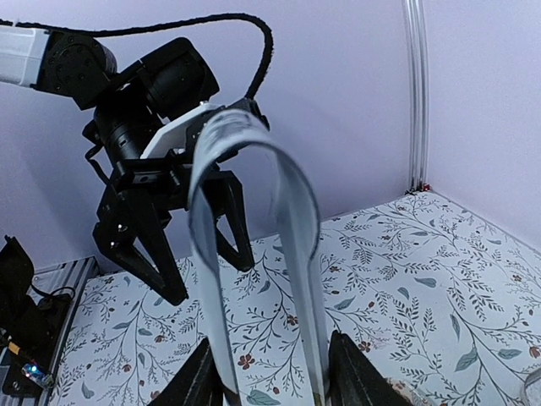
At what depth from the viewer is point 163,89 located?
0.753ft

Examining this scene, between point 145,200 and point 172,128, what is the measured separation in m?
0.052

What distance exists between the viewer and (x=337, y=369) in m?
0.077

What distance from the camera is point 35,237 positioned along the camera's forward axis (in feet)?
1.455

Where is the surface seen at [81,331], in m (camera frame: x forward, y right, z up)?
(0.317, -0.268, -0.182)

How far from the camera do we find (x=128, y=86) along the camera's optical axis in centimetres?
23.1

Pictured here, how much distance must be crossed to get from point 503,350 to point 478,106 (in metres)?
0.408

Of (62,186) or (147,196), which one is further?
(62,186)

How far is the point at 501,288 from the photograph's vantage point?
284mm

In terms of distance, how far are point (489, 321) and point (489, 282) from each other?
7.3 centimetres

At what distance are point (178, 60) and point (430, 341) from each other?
1.236 feet

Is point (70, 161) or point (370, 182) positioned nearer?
point (70, 161)

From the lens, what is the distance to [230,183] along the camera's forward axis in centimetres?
24.9

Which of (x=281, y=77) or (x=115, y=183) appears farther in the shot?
(x=281, y=77)

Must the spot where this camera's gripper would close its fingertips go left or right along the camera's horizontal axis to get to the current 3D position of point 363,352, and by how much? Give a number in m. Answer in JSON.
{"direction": "right", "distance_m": 0.095}

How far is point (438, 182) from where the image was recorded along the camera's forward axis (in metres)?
0.568

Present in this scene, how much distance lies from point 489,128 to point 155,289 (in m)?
0.547

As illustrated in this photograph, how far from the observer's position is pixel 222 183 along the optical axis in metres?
0.245

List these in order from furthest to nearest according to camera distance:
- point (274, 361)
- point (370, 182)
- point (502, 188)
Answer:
point (370, 182) > point (502, 188) > point (274, 361)

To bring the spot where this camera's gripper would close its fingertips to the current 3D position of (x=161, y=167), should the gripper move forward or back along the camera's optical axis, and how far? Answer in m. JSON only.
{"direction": "forward", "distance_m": 0.111}

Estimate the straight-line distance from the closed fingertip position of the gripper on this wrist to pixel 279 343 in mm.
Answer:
222

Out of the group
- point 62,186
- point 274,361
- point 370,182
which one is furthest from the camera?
point 370,182

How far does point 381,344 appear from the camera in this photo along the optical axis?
265mm

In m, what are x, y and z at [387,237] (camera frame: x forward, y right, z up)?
(0.441, 0.189, -0.058)

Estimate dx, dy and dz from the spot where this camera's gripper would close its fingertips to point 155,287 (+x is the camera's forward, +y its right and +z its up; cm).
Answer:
(8.4, -7.9, -0.5)

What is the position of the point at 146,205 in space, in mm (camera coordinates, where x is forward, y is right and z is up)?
(172, -79, -2)

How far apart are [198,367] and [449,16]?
62.5 cm
